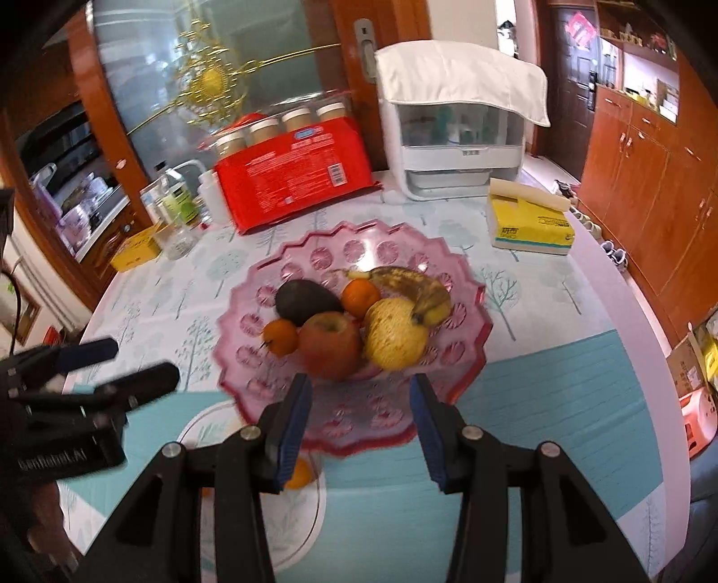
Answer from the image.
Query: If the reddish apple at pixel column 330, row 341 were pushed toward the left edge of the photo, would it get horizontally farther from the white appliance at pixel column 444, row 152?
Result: yes
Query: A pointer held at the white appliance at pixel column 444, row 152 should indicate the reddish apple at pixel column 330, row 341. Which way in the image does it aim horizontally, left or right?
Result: left
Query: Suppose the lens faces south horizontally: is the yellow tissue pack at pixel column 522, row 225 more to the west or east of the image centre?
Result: west
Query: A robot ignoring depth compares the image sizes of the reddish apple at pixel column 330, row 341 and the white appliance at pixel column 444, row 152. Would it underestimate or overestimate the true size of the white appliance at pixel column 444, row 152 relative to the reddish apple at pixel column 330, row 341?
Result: underestimate
